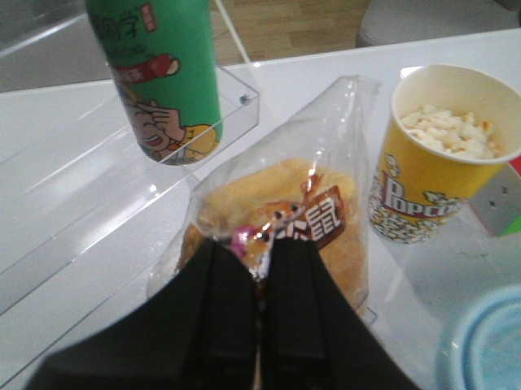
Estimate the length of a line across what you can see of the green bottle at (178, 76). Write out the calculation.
Actual size: about 5.9 cm
Opposite edges: (115, 84), (215, 73)
Apparent size = sqrt((215 - 115)^2 + (84 - 73)^2) = 101 px
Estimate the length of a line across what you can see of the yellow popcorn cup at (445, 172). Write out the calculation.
Actual size: about 18.2 cm
Opposite edges: (432, 235), (468, 68)
Apparent size = sqrt((468 - 432)^2 + (235 - 68)^2) = 171 px
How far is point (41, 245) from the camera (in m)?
0.462
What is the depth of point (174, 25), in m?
0.202
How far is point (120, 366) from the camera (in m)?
0.061
